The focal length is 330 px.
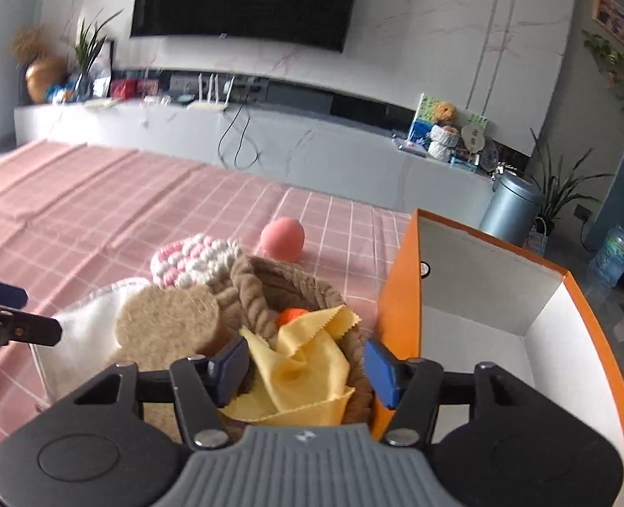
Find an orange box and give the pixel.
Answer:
(505, 322)

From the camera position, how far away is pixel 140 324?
0.614 ft

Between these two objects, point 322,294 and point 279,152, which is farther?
point 279,152

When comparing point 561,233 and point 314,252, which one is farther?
point 561,233

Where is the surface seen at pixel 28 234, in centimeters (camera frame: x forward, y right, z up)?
(32.4, -39.1, 3.2)

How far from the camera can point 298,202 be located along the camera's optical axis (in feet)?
1.718

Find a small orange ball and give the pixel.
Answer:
(290, 315)

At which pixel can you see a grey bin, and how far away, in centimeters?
[511, 209], 125.4 centimeters

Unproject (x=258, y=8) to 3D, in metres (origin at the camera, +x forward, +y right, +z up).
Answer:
(1.253, -0.254, 1.201)

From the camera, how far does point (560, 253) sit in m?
1.663

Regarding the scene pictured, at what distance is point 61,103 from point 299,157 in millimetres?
1646

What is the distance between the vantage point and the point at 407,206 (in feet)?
5.129

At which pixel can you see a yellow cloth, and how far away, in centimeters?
(309, 365), 20.4 centimeters

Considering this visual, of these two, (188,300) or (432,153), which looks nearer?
(188,300)

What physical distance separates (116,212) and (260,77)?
1457mm

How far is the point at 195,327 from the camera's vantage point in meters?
0.186

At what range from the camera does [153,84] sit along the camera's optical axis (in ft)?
5.345

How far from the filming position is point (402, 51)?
136.9 cm

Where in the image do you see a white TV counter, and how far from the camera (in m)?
(270, 131), 1.462 m

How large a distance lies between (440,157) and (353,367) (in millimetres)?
1517

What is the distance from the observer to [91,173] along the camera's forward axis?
49.3 centimetres

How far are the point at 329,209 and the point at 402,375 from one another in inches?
17.36

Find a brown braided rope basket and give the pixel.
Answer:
(287, 287)
